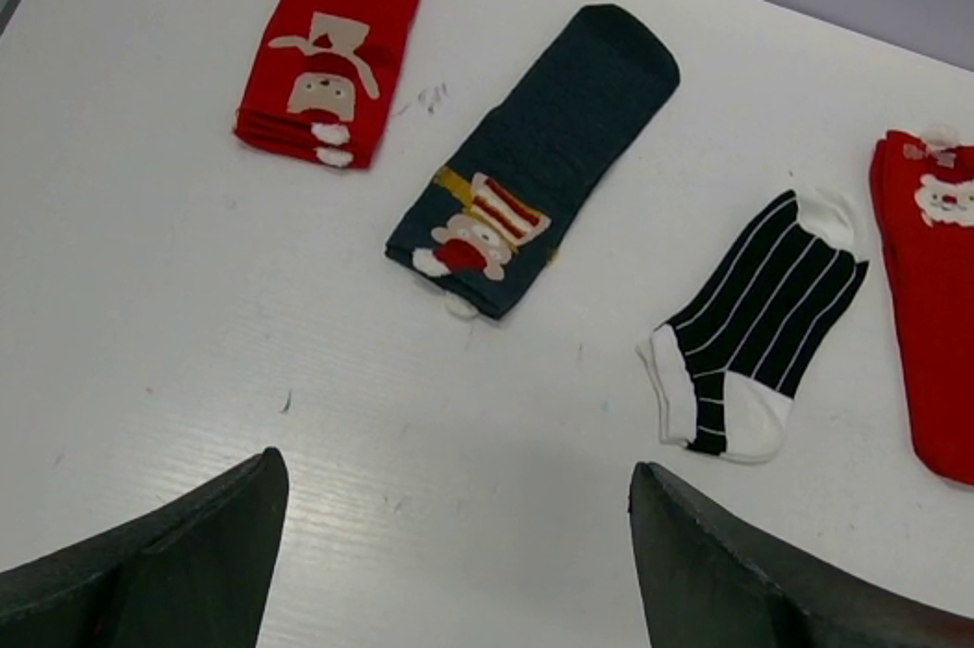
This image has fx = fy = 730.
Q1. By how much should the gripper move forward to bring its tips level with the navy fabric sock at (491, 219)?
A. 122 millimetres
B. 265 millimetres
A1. B

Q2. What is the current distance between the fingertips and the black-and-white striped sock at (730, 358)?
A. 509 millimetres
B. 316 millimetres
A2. B

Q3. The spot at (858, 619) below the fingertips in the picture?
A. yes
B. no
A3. A

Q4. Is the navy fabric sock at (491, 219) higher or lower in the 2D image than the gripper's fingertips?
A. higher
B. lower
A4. A

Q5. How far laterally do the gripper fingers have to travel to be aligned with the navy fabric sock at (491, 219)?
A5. 6 millimetres to the right

